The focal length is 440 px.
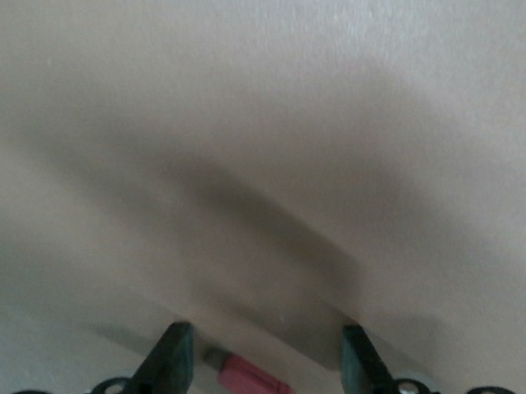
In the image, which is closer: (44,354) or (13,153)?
(13,153)

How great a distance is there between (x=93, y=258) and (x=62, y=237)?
0.039 ft

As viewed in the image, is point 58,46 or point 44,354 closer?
point 58,46

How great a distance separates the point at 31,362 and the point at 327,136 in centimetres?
13.3

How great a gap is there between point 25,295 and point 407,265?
0.425 ft

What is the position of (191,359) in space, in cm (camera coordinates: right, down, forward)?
(-2.5, 5.7, 15.8)

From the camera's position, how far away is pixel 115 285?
0.152m

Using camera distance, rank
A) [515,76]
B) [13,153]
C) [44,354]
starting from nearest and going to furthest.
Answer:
[515,76], [13,153], [44,354]

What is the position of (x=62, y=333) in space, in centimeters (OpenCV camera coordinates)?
(-7.0, 4.8, 16.0)

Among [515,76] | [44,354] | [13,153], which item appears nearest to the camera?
[515,76]

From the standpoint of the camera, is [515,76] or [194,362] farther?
[194,362]

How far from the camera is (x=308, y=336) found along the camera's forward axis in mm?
149

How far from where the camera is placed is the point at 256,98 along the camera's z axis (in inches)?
5.06

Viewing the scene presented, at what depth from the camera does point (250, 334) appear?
0.152 metres

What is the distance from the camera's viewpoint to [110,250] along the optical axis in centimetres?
14.8

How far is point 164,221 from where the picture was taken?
14.3cm

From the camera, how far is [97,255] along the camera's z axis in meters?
0.149

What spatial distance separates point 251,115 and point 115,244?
0.062 metres

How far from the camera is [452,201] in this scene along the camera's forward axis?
0.429ft

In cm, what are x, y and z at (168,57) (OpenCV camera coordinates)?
(-2.7, -4.1, 12.8)

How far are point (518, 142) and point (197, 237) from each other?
0.338ft

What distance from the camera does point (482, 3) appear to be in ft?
0.374

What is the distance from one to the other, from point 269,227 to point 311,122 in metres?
0.036
